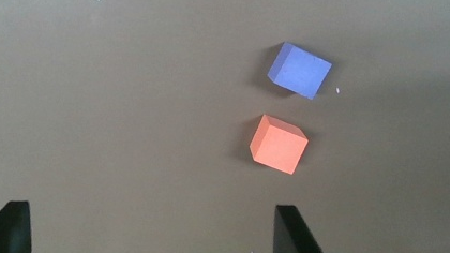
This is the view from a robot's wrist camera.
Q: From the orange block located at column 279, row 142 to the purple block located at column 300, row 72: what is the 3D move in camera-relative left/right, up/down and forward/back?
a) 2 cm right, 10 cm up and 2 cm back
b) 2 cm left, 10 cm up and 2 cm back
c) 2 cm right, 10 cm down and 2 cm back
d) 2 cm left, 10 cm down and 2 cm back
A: a)
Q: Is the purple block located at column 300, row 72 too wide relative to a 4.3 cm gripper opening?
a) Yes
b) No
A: a)
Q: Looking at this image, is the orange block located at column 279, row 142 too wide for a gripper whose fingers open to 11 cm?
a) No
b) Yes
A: a)
